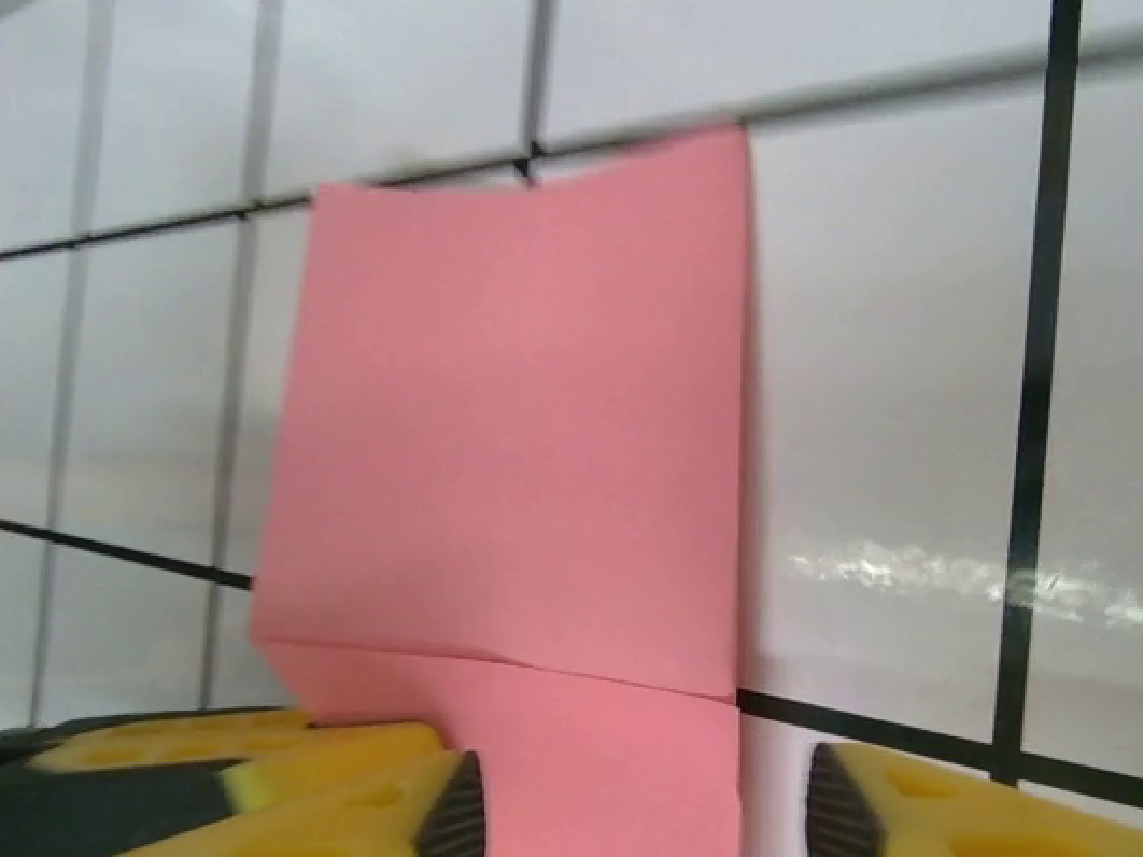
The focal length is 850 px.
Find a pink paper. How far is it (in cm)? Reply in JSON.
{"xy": [506, 459], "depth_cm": 17.4}
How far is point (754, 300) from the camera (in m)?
0.146
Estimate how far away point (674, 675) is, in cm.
15.0
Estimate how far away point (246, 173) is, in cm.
23.3
